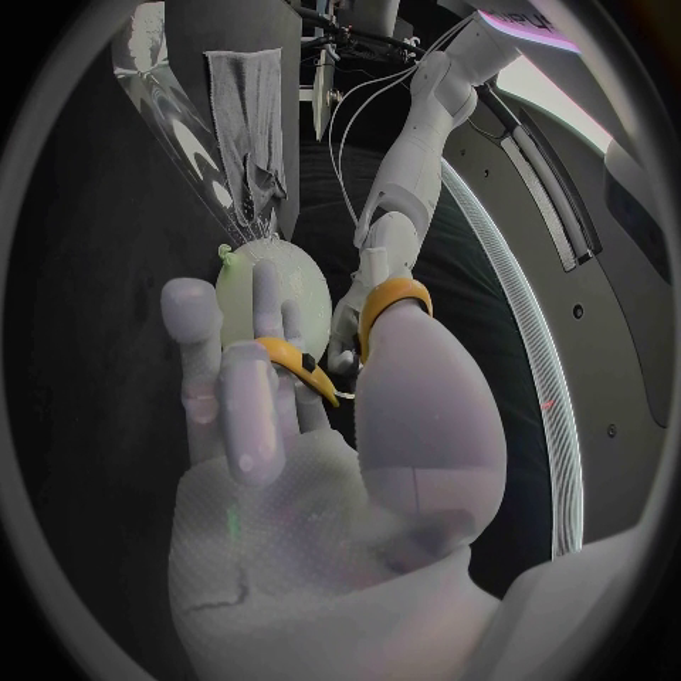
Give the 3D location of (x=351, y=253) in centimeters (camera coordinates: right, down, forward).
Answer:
(9.7, -43.6, 115.7)

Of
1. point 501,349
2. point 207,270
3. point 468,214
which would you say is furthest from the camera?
point 468,214

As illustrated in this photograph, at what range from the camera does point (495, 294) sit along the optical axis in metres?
1.30

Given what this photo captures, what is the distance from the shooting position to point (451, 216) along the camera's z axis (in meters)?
1.65

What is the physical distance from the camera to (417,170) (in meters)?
0.23

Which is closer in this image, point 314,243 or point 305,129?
point 314,243

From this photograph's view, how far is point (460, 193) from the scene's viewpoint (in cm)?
171.4

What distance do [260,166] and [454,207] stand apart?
2.28 m

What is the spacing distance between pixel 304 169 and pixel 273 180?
1.62 meters

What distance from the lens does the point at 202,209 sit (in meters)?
0.18

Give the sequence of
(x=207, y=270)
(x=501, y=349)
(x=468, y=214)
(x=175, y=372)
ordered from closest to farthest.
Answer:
(x=175, y=372)
(x=207, y=270)
(x=501, y=349)
(x=468, y=214)

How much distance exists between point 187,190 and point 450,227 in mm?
2033

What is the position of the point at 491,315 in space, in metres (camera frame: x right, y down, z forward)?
(1.211, -0.151, 1.197)

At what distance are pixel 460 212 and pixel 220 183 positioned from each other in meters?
2.41

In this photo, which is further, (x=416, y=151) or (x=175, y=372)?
(x=416, y=151)

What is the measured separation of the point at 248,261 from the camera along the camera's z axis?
7.02 inches

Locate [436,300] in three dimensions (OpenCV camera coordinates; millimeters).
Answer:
(665, -212, 1160)

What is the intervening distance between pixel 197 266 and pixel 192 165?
0.311 ft

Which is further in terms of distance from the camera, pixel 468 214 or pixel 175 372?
pixel 468 214

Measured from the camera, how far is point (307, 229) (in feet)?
3.94

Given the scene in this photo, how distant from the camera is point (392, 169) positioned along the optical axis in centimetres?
24.6

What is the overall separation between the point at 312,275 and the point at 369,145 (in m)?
2.79

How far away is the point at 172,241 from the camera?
0.14 metres
